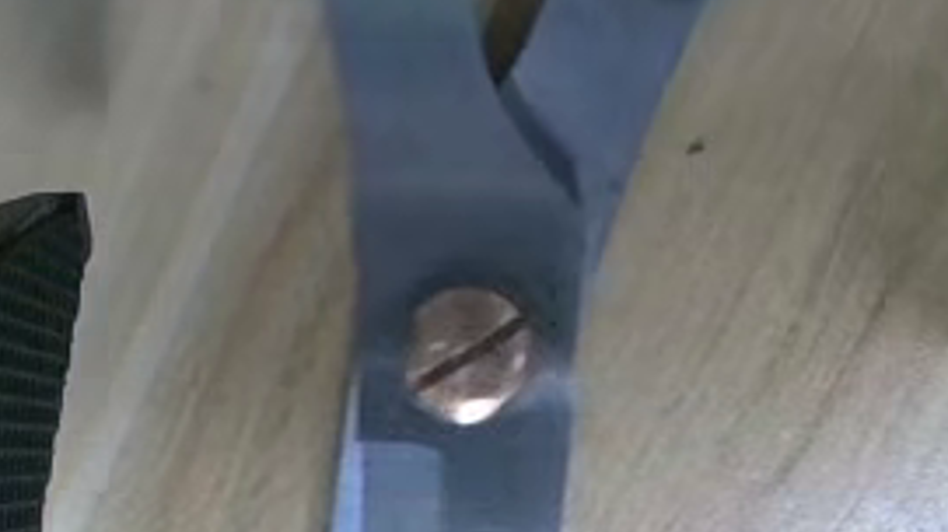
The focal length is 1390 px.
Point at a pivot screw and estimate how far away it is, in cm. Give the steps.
Position in the image: (470, 351)
Opposite edges: (468, 288), (468, 425)
Size in pixels = 425 - 288 = 137 px
True size ≈ 1.1 cm
Distance = focal length × true size / size in pixels = 1390 × 1.1 / 137 = 11.2 cm
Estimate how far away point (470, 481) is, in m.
0.110
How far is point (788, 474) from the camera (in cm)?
11.3
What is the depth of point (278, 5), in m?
0.110
